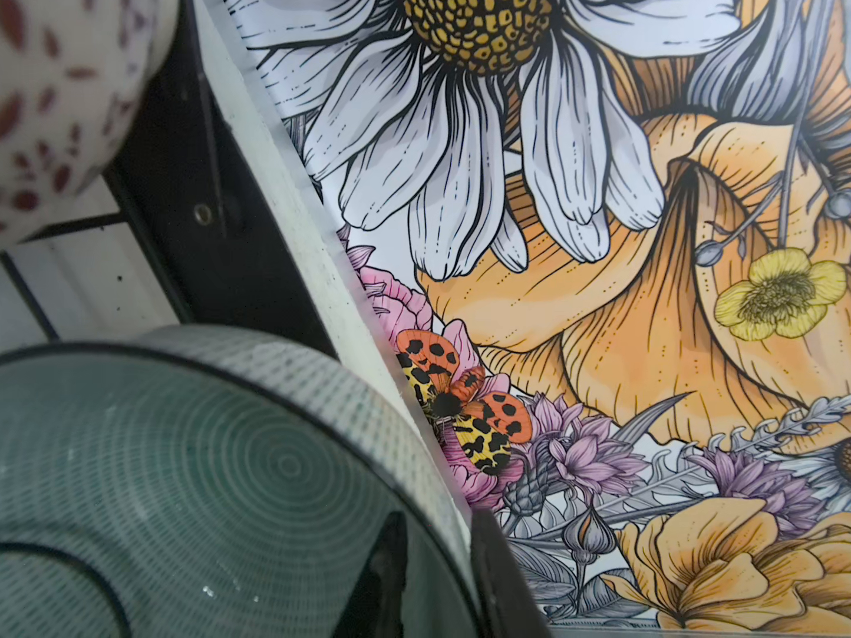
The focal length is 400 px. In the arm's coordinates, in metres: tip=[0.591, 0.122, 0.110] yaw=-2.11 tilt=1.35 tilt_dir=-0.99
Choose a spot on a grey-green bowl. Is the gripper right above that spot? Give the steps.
Grey-green bowl: at (161, 482)
Where the gripper would land: (234, 549)
Gap right in the image ≈ -0.029 m
Gap up in the image ≈ 0.012 m
Image right, in the arm's axes = (cos(yaw), sin(yaw)) = (cos(-2.11), sin(-2.11)) = (-0.513, -0.858)
Image up, in the arm's axes = (-sin(yaw), cos(yaw)) = (0.858, -0.513)
Move = gap right · image right + gap up · image up = -0.029 · (-0.513, -0.858) + 0.012 · (0.858, -0.513) = (0.025, 0.019) m
New position = tip + move = (0.591, 0.122) + (0.025, 0.019) = (0.616, 0.141) m
Length of the move = √(0.025² + 0.019²) = 0.031 m
Lined up (within 0.02 m)? 0.031 ≥ 0.02, so no
